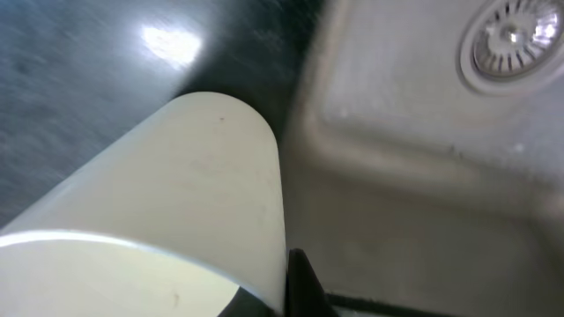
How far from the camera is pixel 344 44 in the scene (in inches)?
11.03

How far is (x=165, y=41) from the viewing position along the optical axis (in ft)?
0.37

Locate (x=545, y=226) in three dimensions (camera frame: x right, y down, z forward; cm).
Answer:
(34.7, 8.6, 37.6)

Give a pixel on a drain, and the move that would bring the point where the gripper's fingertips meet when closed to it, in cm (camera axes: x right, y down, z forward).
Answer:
[516,40], offset (22.9, -15.2, 18.1)

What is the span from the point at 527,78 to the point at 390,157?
156mm

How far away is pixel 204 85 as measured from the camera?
0.12 m

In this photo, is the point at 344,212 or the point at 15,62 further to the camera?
the point at 344,212

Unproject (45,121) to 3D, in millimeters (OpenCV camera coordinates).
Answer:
(-113, -19, 137)

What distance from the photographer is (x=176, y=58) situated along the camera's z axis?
11.7cm

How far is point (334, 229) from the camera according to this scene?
29.6 cm

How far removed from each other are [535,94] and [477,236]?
0.17 meters

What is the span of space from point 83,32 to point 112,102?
0.03 m

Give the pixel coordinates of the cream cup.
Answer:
[176, 211]

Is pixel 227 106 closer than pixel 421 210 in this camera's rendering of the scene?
Yes

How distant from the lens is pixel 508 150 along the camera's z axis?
13.62 inches

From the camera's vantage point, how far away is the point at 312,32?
109 millimetres

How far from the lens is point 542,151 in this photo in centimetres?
34.5

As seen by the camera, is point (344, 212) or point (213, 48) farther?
point (344, 212)

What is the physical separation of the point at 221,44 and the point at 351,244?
0.783ft
